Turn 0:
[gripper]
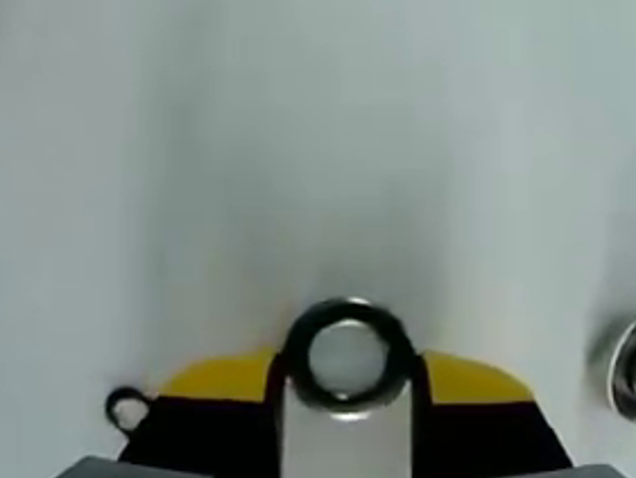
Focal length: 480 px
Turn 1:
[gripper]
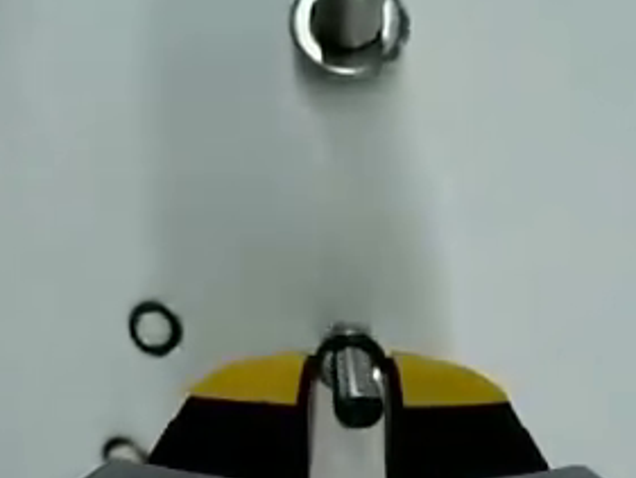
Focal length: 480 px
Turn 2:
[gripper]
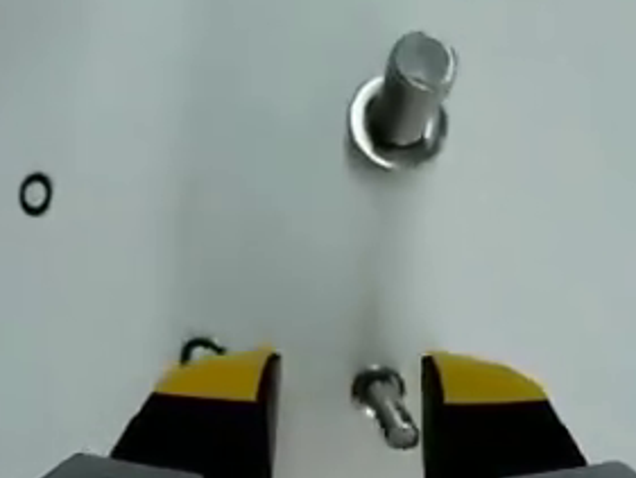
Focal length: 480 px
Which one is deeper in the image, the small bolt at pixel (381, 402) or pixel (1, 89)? Pixel (1, 89).
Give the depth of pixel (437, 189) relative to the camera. 18.4 centimetres.
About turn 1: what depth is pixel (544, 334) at 14.7 centimetres.
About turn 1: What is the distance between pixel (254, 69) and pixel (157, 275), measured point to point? 7.6 centimetres.
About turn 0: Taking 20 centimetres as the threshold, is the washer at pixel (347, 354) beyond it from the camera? No.
